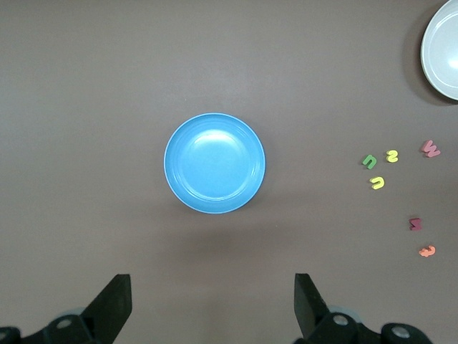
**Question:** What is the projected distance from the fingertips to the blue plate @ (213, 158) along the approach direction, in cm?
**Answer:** 39.9 centimeters.

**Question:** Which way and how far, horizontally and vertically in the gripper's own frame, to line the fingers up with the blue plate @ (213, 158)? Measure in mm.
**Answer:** 26 millimeters left, 62 millimeters up.

